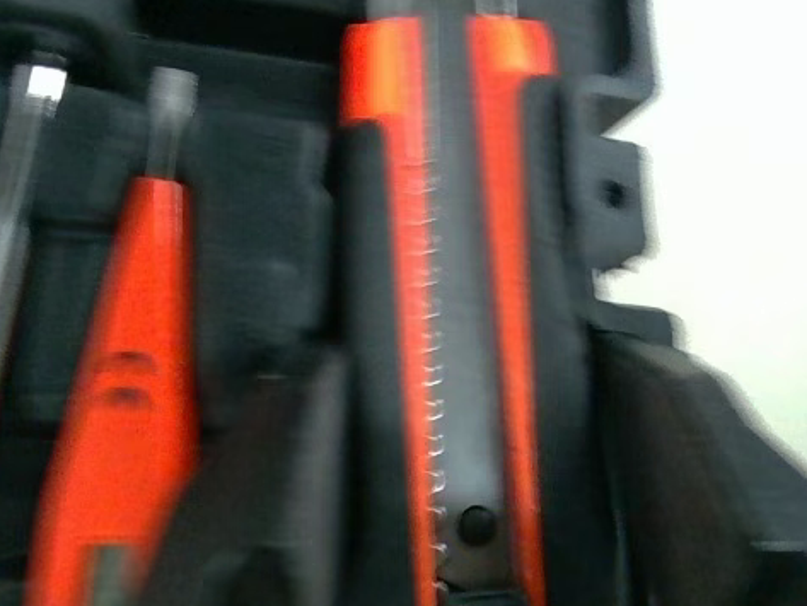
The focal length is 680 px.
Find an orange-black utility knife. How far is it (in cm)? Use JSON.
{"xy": [466, 337], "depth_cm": 9.6}
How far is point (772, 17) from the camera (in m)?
0.156
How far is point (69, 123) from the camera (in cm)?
9.3
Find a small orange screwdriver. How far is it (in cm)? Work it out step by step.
Pixel: (115, 470)
Edge pixels: (71, 393), (197, 427)
Size in pixels = √((197 - 71)² + (427 - 393)²) = 131 px
True size ≈ 1.6 cm
Depth = focal length · true size / size in pixels = 680 · 1.6 / 131 = 8.3 cm
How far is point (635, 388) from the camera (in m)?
0.087
